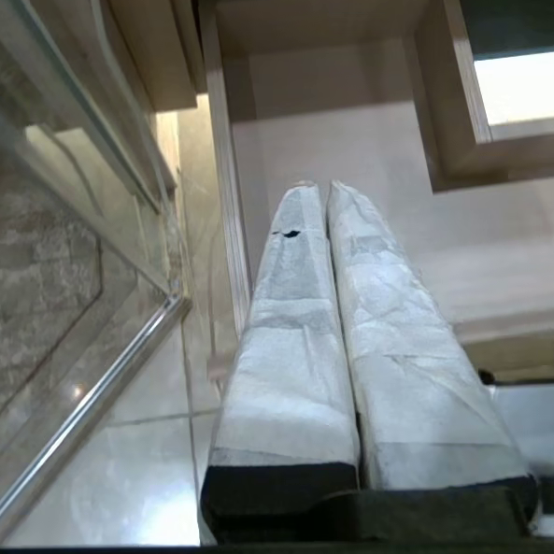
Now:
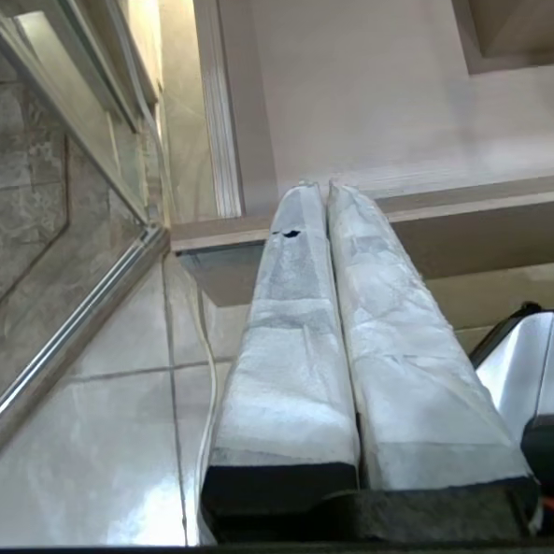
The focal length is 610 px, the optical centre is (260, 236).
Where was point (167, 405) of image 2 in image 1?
[187, 447]
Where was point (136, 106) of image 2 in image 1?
[157, 190]
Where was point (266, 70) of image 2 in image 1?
[272, 188]
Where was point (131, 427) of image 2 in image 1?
[156, 464]
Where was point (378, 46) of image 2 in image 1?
[362, 168]
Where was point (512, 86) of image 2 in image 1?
[468, 202]
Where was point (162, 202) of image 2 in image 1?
[181, 274]
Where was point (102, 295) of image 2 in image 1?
[132, 355]
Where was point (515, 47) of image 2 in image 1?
[470, 172]
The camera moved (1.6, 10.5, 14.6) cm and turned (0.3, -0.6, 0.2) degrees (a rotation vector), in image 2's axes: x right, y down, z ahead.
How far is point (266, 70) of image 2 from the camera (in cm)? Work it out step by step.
In image 1: (272, 188)
Lens distortion: small
With the camera's turn undone = (272, 188) rotated by (-0.3, 0.6, -0.2) degrees = (278, 191)
Parallax in y = 191 − 70 = 121 px
Pixels from centre = 191 − 236 = -45 px
Depth = (focal length × move down − pixels from centre × move ahead) ÷ parallax = (610 × 10.5 − (-45) × 14.6) ÷ 121 = (6405 − (-657)) ÷ 121 = 7062 ÷ 121 = 58.4 cm
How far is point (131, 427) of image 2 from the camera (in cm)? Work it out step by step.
In image 1: (156, 464)
Lens distortion: small
With the camera's turn undone = (156, 464) rotated by (-0.3, 0.6, -0.2) degrees = (163, 468)
Parallax in y = 468 − 427 = 41 px
Pixels from centre = 468 − 236 = 232 px
Depth = (focal length × move down − pixels from centre × move ahead) ÷ parallax = (610 × 10.5 − 232 × 14.6) ÷ 41 = (6405 − 3387.2) ÷ 41 = 3017.8 ÷ 41 = 73.6 cm
